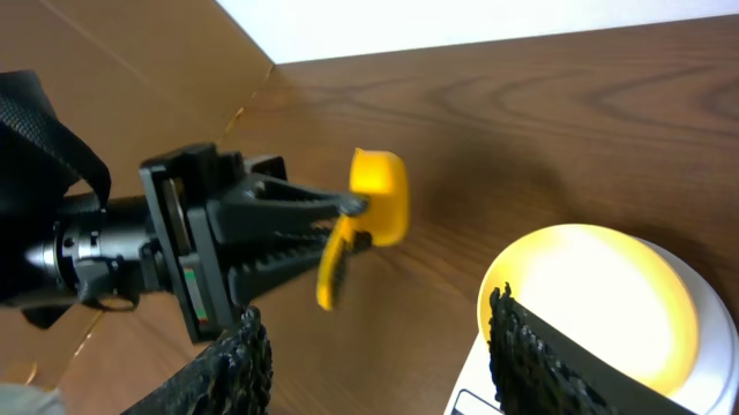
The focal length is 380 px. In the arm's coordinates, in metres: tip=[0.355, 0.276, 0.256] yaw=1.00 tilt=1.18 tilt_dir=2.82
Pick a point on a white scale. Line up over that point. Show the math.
White scale: at (707, 393)
Spot straight below the gripper: below the picture
Gap right in the picture ≈ 0.096 m
Gap up in the picture ≈ 0.020 m
Picture right, in the arm's axes = (cos(yaw), sin(yaw)) = (cos(1.00), sin(1.00)) = (0.540, 0.841)
Picture up, in the arm's axes = (-sin(yaw), cos(yaw)) = (-0.841, 0.540)
Move = gap right × picture right + gap up × picture up = 0.096 × (0.540, 0.841) + 0.020 × (-0.841, 0.540) = (0.035, 0.092) m
New position = tip + move = (0.355, 0.276) + (0.035, 0.092) = (0.390, 0.368) m
Length of the move = √(0.035² + 0.092²) = 0.098 m
Lined up already (within 0.02 m)? 0.098 ≥ 0.02, so no
